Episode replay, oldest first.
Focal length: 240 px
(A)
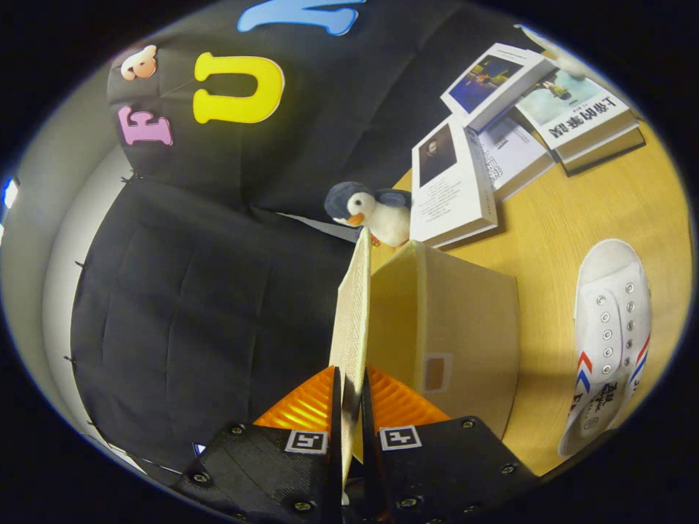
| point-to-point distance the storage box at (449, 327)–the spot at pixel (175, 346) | 104 centimetres |
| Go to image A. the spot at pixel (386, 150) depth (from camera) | 65 centimetres |
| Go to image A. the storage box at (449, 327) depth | 17 centimetres |
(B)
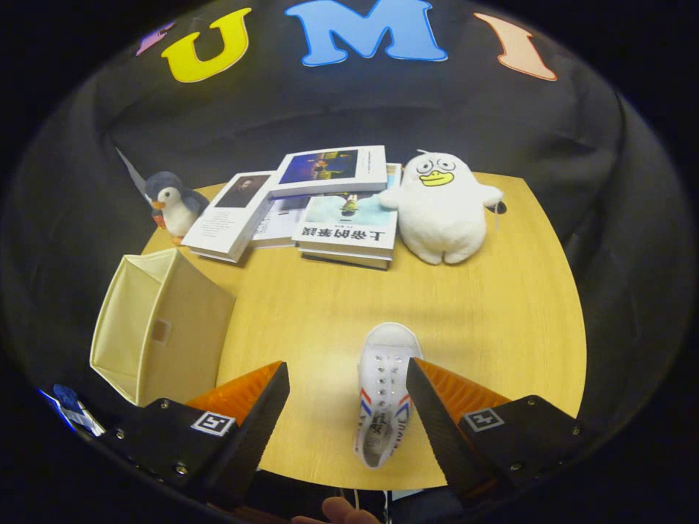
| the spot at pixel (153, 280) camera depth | 38 centimetres |
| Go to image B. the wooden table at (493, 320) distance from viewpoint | 33 centimetres |
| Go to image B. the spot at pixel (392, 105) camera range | 47 centimetres |
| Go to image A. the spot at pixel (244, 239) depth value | 103 centimetres |
